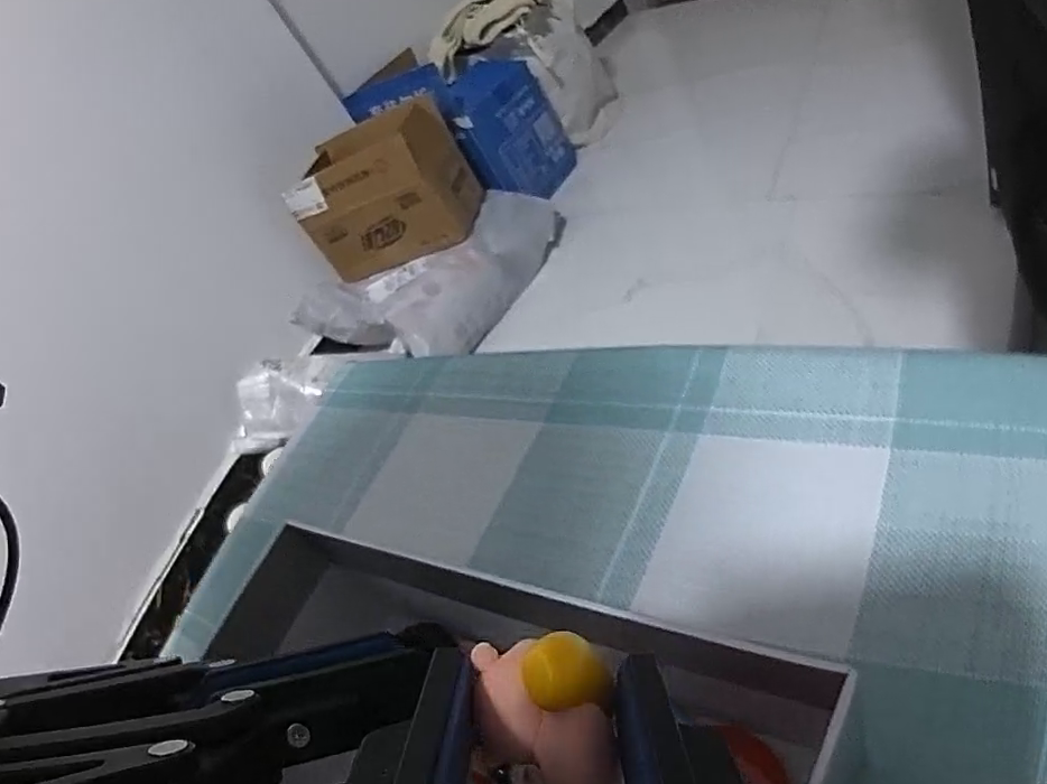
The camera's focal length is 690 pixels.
How far does the camera sit from the yellow ball in inches?

~4 inches

For a 1 inch opening, is the yellow ball narrow enough?

Yes

